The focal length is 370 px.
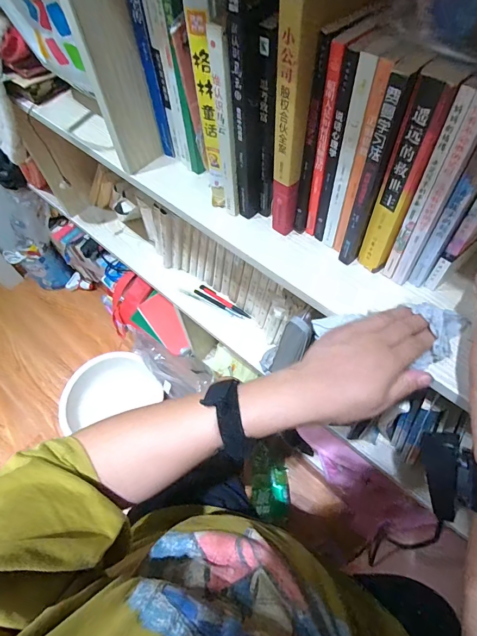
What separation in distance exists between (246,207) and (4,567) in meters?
0.406

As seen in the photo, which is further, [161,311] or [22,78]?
[161,311]

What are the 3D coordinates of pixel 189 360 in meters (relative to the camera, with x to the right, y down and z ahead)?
(-0.137, 0.120, 1.029)

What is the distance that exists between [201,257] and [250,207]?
0.329 metres

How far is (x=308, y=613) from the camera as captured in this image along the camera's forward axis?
1.049ft

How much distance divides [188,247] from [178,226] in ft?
0.198

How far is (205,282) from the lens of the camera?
84.8 cm

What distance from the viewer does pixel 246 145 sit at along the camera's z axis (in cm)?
39.1

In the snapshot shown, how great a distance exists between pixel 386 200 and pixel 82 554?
1.251 ft

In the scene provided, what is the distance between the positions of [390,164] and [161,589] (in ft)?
1.234

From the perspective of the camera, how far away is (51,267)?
1290 millimetres

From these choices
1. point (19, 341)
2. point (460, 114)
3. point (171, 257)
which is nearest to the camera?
point (460, 114)

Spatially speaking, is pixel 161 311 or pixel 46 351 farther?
pixel 46 351

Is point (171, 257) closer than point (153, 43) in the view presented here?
No

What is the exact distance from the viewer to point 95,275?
1276 millimetres

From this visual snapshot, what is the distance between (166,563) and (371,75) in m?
0.457

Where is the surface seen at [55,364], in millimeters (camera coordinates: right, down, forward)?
(-637, 162, 1278)

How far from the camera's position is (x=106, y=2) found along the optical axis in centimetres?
38.1

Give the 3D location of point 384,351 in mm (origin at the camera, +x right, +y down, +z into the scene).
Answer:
(135, 31, 340)

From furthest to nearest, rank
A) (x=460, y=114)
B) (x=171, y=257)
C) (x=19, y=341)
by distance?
(x=19, y=341) → (x=171, y=257) → (x=460, y=114)

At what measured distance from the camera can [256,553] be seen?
1.144 feet

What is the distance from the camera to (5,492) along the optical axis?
258 millimetres

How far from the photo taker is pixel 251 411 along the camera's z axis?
319 mm
